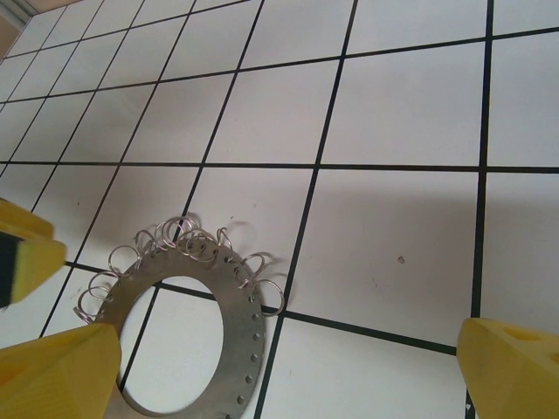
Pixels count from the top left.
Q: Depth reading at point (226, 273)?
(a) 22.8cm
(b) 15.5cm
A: a
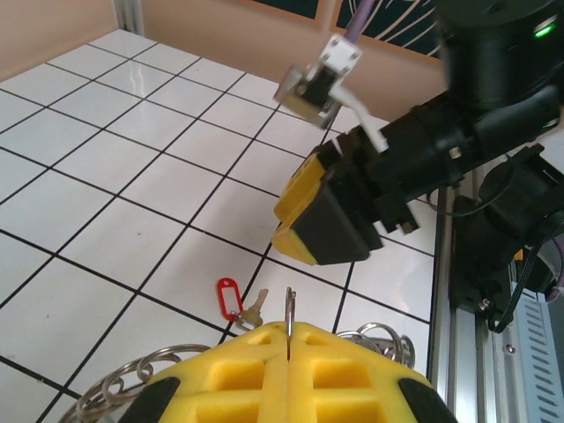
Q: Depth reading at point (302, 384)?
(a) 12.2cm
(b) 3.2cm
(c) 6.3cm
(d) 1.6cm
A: c
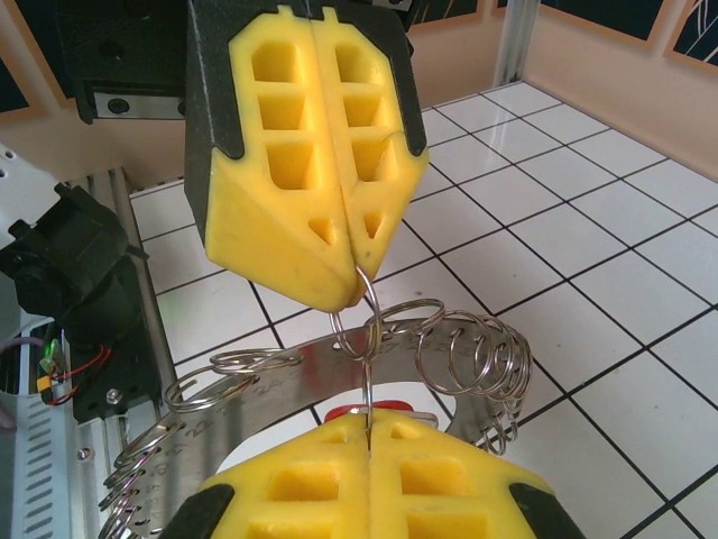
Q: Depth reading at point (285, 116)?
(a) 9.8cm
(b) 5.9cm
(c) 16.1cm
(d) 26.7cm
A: a
